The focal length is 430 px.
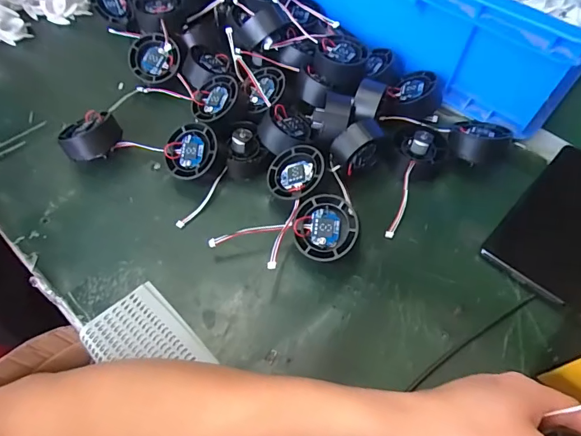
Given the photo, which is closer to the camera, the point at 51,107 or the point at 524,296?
the point at 524,296

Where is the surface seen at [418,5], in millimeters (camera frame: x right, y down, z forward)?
(119, -197, 398)

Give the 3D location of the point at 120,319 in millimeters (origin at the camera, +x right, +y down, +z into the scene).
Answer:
(-129, 77, 319)

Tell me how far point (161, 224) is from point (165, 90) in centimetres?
16.5

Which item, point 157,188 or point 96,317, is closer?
point 96,317

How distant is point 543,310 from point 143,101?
1.425ft

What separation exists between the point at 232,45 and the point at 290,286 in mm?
271

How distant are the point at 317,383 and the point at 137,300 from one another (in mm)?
164

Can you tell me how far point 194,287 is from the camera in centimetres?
34.1

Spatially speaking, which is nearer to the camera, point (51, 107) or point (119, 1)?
point (51, 107)

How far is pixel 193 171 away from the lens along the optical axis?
0.38 metres

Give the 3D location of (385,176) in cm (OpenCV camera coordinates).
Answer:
(9.1, -4.0, 40.8)

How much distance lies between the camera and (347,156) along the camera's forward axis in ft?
1.21

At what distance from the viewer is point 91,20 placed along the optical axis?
543 mm

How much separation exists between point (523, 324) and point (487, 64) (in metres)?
0.24

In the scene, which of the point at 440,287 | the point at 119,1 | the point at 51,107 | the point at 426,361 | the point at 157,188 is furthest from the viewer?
the point at 119,1

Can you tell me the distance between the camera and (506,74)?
1.302 feet

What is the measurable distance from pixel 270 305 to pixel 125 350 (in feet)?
0.37

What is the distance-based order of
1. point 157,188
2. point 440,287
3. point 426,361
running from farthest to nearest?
point 157,188
point 440,287
point 426,361

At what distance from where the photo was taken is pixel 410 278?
1.152 ft

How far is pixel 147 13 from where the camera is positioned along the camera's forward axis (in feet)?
1.47

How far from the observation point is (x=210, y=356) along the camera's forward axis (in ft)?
1.01

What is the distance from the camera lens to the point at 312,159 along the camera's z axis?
1.198 ft
